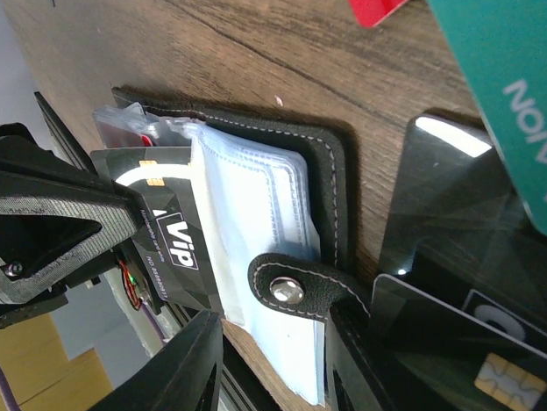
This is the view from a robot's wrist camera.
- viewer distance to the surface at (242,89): 0.096 metres.
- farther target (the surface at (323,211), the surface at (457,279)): The surface at (323,211).
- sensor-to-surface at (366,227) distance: 0.080 metres.
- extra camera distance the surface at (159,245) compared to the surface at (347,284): 0.070 metres.
